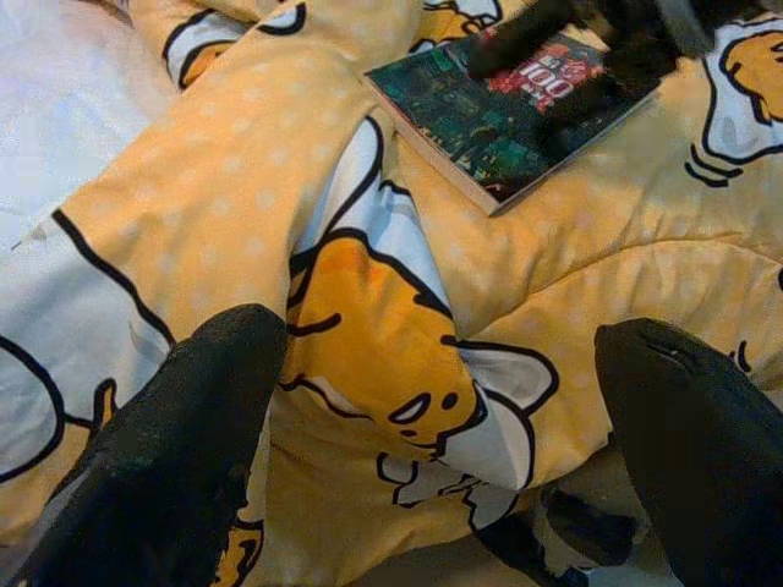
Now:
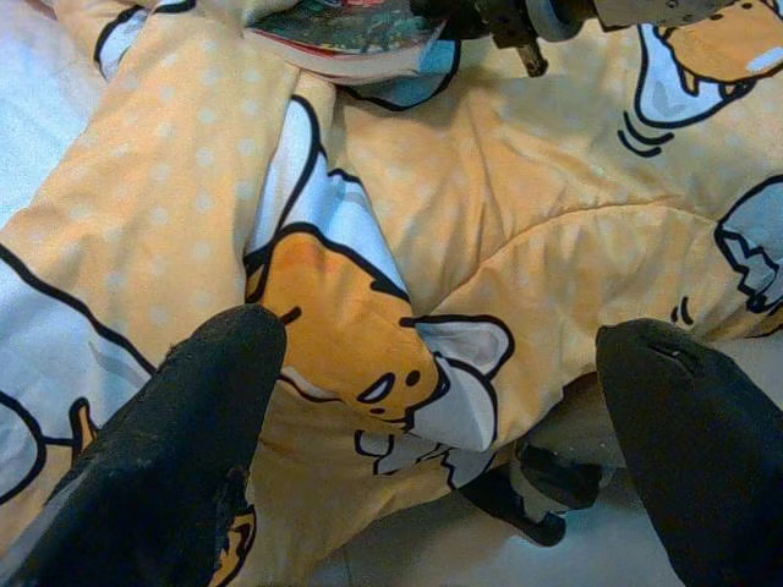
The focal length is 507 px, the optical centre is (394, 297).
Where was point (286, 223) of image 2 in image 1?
[337, 227]
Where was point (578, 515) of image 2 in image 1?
[604, 573]
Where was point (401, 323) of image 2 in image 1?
[443, 341]
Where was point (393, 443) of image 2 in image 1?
[417, 471]
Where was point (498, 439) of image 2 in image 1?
[534, 479]
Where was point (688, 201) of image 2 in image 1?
[752, 239]
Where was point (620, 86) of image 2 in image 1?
[689, 119]
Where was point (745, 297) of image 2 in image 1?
out of view
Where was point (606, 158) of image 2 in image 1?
[669, 191]
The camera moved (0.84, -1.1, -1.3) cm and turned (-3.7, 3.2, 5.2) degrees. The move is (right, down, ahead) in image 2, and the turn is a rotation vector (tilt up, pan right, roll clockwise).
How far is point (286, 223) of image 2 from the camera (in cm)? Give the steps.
Same point in image 1: (337, 227)
Lens distortion: small
With the camera's turn undone = (337, 227) rotated by (3.7, -3.2, -5.2) degrees = (300, 199)
Shift in y = 199 - 223 = -24 px
Pixels from centre = 199 - 297 = -98 px
Depth = (focal length × move down - pixels from centre × move ahead) / shift = (507 × (-1.1) - (-98) × (-1.3)) / (-24) = (-557.7 - 127.4) / (-24) = -685.1 / (-24) = 28.5 cm
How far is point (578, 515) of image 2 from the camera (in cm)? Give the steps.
Same point in image 1: (604, 573)
Lens distortion: small
With the camera's turn undone = (604, 573) rotated by (3.7, -3.2, -5.2) degrees = (587, 509)
Shift in x = 587 - 578 = 9 px, too small to triangulate
Depth by eye ≈ 80.5 cm
